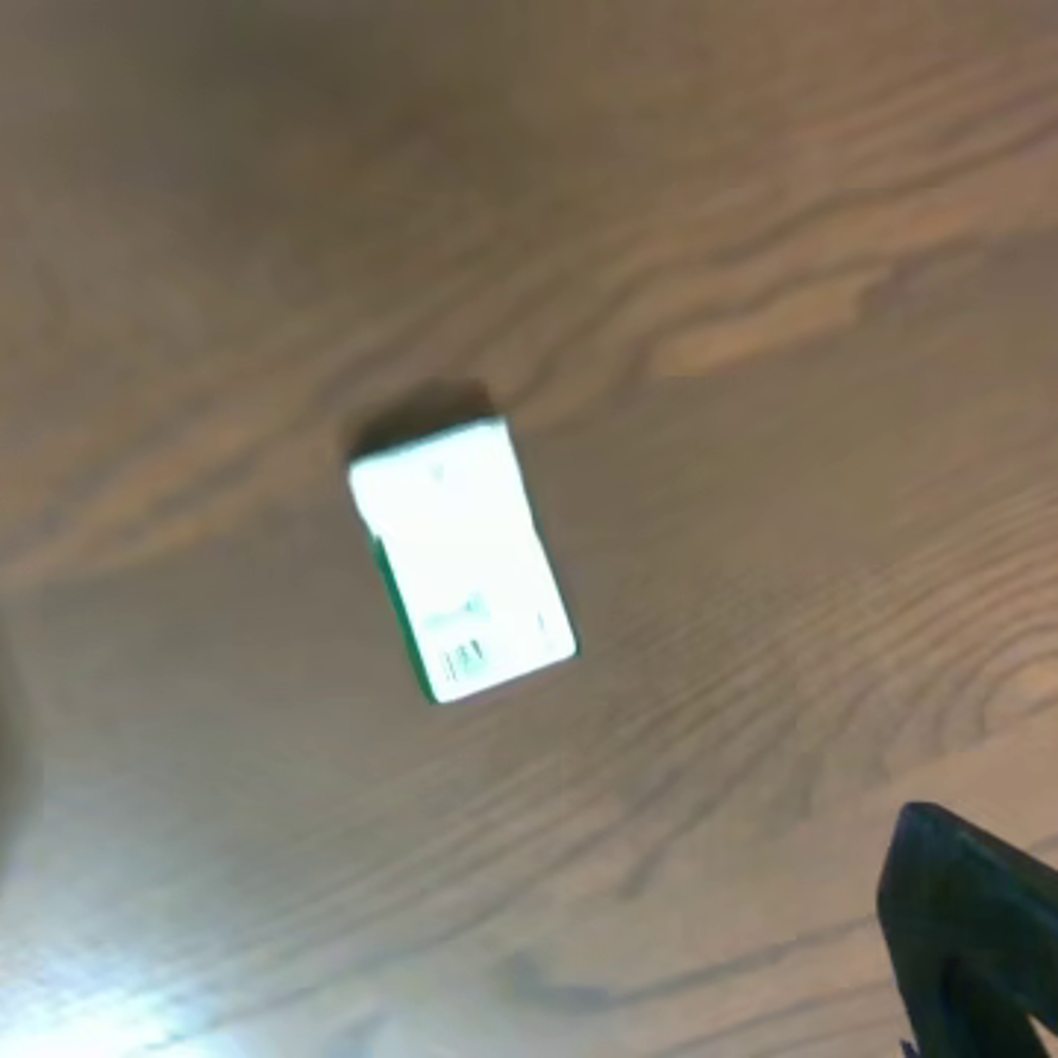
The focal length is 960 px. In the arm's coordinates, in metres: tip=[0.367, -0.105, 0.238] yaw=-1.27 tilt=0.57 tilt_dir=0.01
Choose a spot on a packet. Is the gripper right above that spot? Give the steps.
Packet: at (465, 559)
Spot straight below the gripper: (289, 704)
Offset right in the picture ≈ 0.057 m
Offset up in the picture ≈ 0.050 m
Picture right, in the arm's axes = (cos(yaw), sin(yaw)) = (cos(-1.27), sin(-1.27)) = (0.296, -0.955)
Picture up, in the arm's axes = (-sin(yaw), cos(yaw)) = (0.955, 0.296)
Move = offset right × picture right + offset up × picture up = 0.057 × (0.296, -0.955) + 0.050 × (0.955, 0.296) = (0.065, -0.040) m
New position = tip + move = (0.367, -0.105) + (0.065, -0.040) = (0.432, -0.145) m
Length of the move = √(0.065² + (-0.040)²) = 0.076 m
Lined up (within 0.02 m)? 0.076 ≥ 0.02, so no
